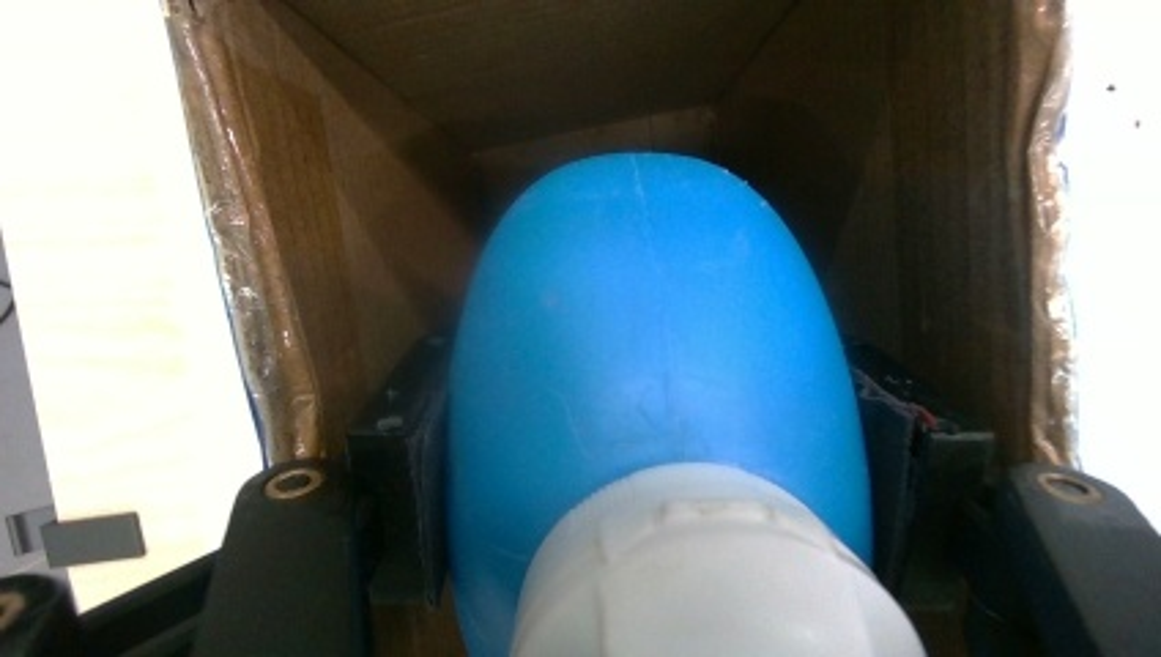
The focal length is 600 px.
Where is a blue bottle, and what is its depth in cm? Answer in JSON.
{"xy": [650, 351], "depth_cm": 7.1}
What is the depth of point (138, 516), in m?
0.27
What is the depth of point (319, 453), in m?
0.07
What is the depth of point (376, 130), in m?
0.12
